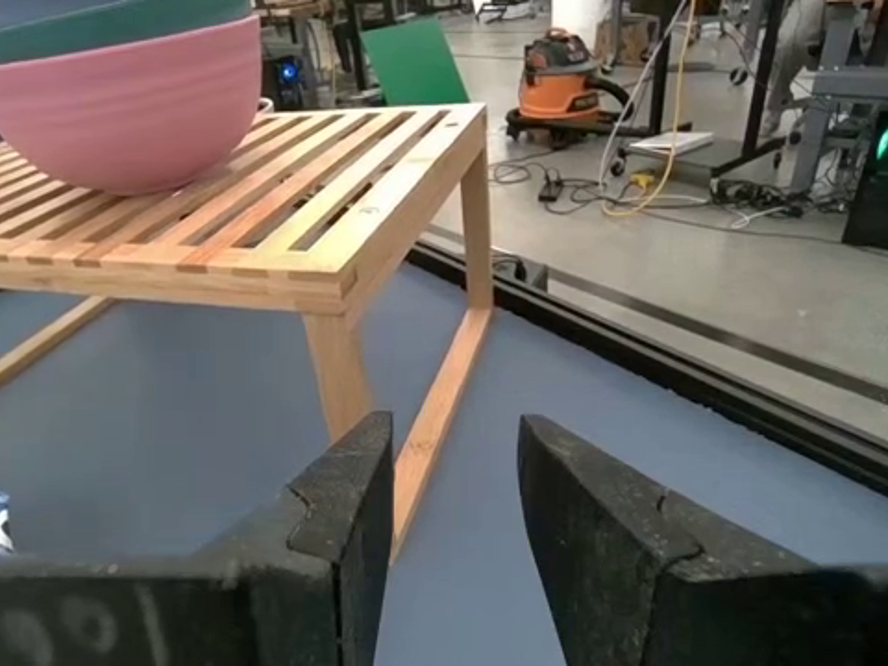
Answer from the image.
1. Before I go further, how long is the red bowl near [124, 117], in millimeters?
Approx. 124 millimeters.
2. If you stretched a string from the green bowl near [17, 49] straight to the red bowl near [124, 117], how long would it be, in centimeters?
Approx. 5 centimeters.
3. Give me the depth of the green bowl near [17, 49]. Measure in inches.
Approx. 10 inches.
